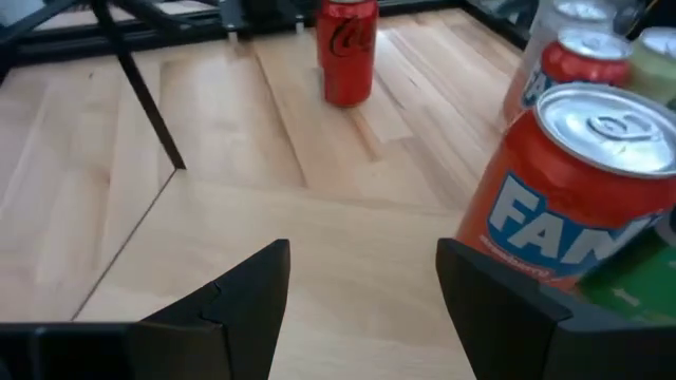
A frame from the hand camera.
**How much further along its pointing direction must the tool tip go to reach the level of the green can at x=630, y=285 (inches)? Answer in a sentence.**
In the gripper's forward direction, the gap from the tips to the green can at x=630, y=285 measures 2.1 inches.

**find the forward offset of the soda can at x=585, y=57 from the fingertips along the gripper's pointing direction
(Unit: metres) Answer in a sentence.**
In the pointing direction, the distance still to close between the jaws and the soda can at x=585, y=57 is 0.190 metres.

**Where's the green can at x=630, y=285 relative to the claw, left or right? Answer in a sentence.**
Measured against the claw, the green can at x=630, y=285 lies right.

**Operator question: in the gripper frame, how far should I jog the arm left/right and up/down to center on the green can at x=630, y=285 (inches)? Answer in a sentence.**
The alignment correction needed for the green can at x=630, y=285 in the gripper's own frame is 5.6 inches to the right and 2.0 inches down.

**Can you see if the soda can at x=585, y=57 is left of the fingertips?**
No.

